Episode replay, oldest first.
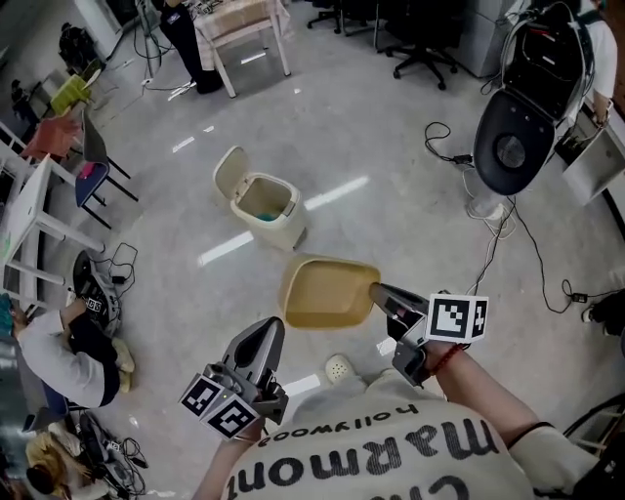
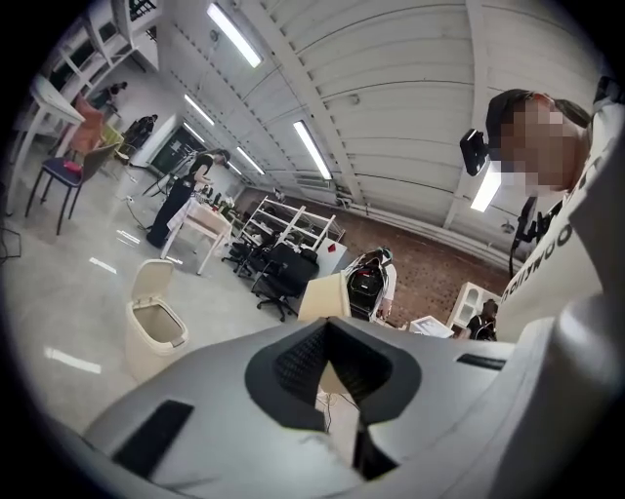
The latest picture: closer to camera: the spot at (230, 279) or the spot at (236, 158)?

spot at (230, 279)

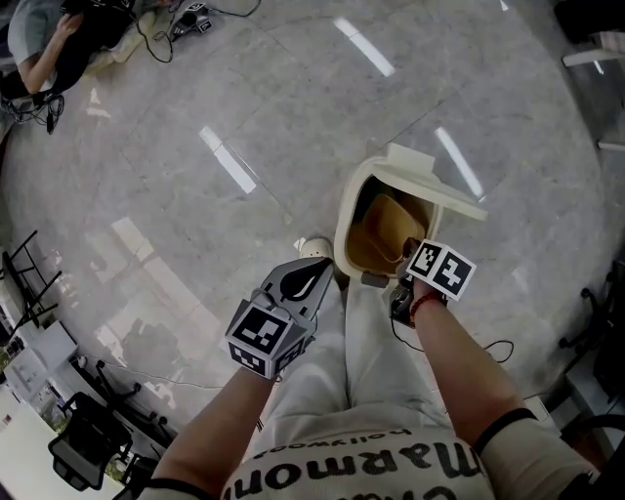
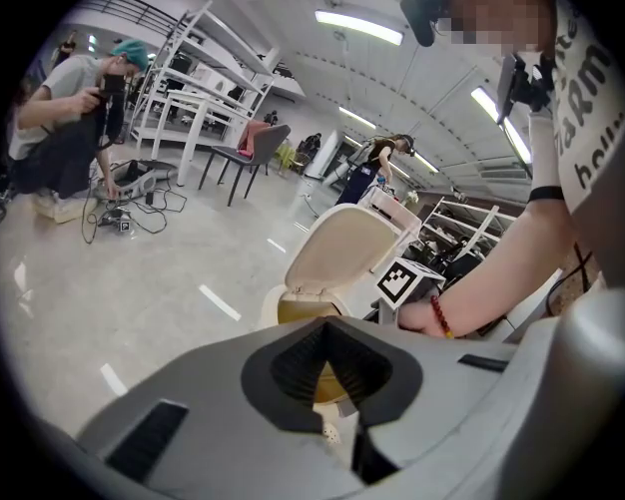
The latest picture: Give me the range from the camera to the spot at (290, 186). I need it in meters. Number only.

2.87

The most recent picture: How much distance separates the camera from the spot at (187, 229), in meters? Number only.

0.75

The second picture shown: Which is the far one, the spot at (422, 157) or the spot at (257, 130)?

spot at (257, 130)

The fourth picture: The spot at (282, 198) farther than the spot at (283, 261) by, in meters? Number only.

1.04

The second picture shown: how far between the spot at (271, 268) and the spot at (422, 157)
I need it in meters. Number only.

2.84

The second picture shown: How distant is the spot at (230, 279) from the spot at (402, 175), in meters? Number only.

3.22

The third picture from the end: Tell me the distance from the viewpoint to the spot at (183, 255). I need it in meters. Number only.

1.62

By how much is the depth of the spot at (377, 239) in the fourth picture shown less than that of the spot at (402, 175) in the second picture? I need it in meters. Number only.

1.85

